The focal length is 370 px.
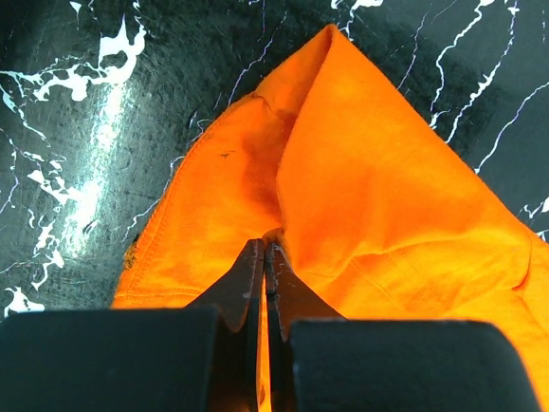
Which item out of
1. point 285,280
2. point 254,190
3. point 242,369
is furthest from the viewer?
point 254,190

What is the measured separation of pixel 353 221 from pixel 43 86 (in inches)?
5.75

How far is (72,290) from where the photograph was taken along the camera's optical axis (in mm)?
189

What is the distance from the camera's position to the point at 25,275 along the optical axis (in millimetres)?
182

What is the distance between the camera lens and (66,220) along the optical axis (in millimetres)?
175

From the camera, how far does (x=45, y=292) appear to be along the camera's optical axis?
0.616 ft

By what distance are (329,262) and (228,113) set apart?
0.08 metres

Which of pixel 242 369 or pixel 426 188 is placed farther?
pixel 426 188

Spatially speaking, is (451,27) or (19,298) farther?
(19,298)

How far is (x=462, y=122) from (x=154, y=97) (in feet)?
0.49

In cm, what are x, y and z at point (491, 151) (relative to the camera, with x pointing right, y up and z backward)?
(11.4, 2.9, -19.3)

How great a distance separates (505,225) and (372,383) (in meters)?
0.19

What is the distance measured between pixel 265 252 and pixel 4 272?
14.1 cm

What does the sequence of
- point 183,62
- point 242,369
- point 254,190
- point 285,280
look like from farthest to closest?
point 254,190 > point 183,62 > point 285,280 > point 242,369

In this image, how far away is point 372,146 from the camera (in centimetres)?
16.6

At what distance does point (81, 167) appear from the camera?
166mm

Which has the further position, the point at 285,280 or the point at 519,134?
the point at 519,134

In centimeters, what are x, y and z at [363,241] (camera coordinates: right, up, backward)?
(4.2, -1.7, -17.4)

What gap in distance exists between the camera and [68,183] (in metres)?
0.17

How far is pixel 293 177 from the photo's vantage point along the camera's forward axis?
164 millimetres

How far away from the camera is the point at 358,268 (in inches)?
7.90

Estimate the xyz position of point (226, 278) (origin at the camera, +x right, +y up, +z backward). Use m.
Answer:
(-0.013, -0.020, -0.102)

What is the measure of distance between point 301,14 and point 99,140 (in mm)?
104
